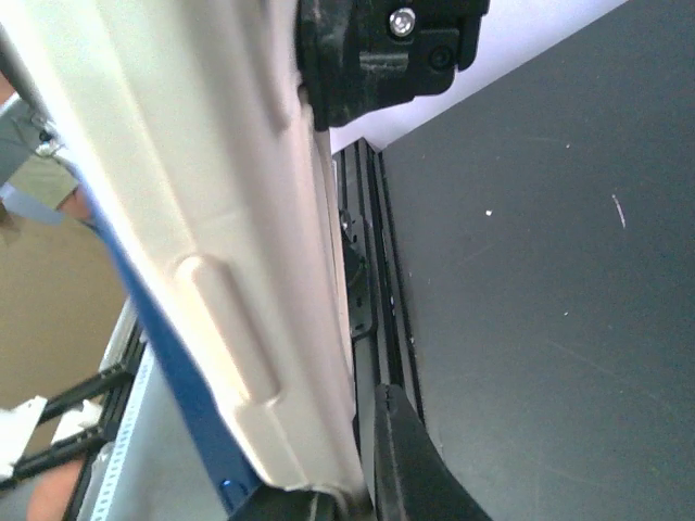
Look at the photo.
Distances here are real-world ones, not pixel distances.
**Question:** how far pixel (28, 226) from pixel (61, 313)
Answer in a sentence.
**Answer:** Going straight from pixel (28, 226) to pixel (61, 313) covers 0.67 m.

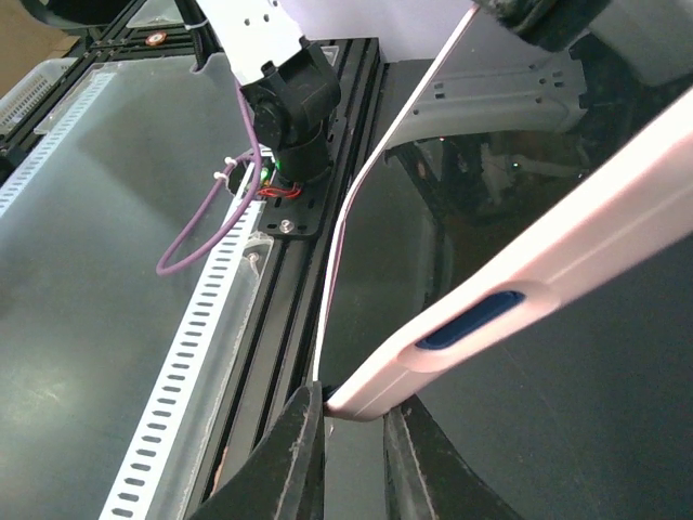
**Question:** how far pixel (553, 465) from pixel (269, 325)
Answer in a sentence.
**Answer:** Going straight from pixel (553, 465) to pixel (269, 325) covers 0.26 m.

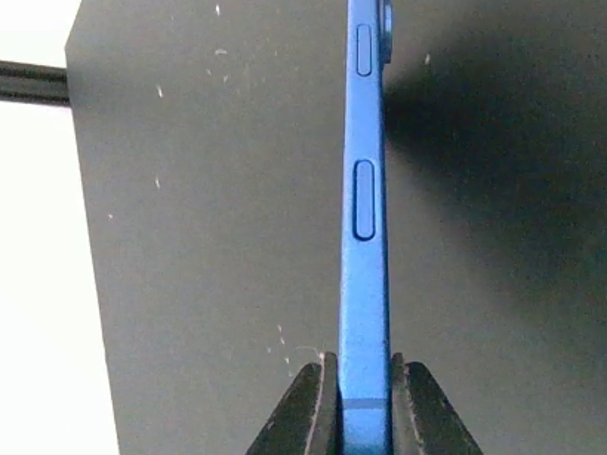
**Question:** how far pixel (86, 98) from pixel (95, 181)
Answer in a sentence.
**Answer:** Going straight from pixel (86, 98) to pixel (95, 181) covers 0.08 m.

